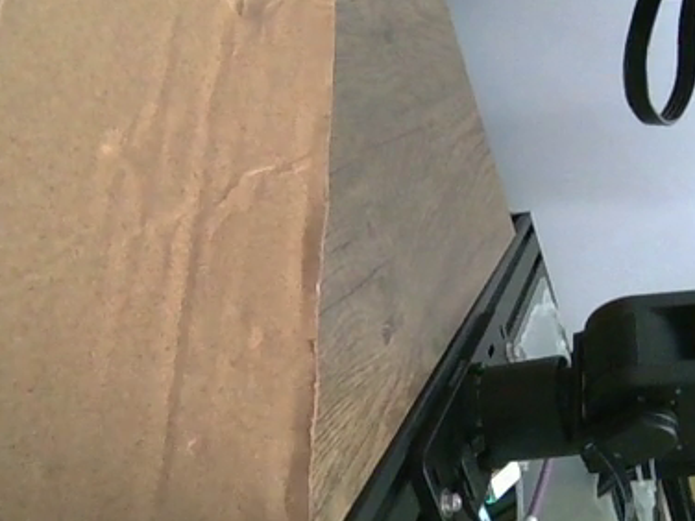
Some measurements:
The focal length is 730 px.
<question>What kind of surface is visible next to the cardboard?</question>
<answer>A wood-grain tabletop</answer>
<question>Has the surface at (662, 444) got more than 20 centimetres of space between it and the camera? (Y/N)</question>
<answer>Y</answer>
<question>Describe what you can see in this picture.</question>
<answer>A large piece of creased brown cardboard fills the left side, lying on a grayish-brown surface with a wood-like grain. A black rail runs along the surface's edge, with black mechanical parts at the lower right. Behind it is a pale, plain background, and a black loop hangs at the upper right.</answer>
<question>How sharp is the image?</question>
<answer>It is a little soft and grainy, though the main shapes are clear.</answer>
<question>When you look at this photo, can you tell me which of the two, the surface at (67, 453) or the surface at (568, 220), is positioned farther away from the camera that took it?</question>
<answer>The surface at (568, 220)</answer>
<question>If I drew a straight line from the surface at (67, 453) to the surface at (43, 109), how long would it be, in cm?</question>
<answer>Around 4 centimetres</answer>
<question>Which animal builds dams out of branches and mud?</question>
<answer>The beaver</answer>
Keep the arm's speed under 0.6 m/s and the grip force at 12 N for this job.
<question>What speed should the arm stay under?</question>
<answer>0.6 m/s</answer>
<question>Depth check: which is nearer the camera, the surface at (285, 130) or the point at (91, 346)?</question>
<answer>The point at (91, 346)</answer>
